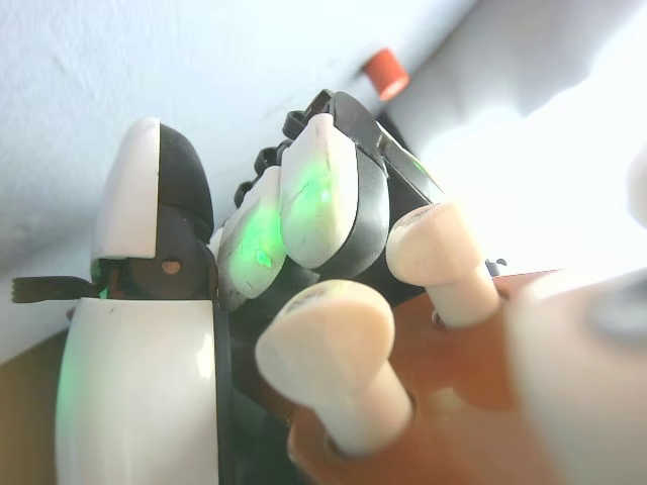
Question: ok so the spot at pixel 385,67 and the spot at pixel 8,366, which one is further away from the camera in this shot
Answer: The spot at pixel 8,366.

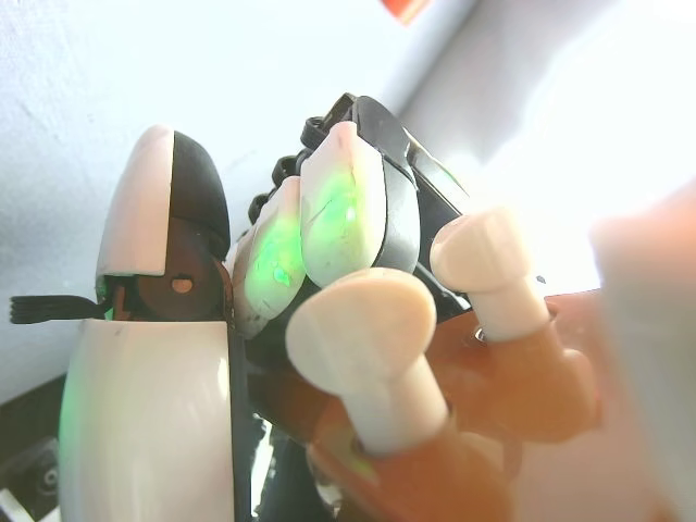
Question: ok so the spot at pixel 19,32 and the spot at pixel 19,421, which one is further away from the camera in this shot
Answer: The spot at pixel 19,421.

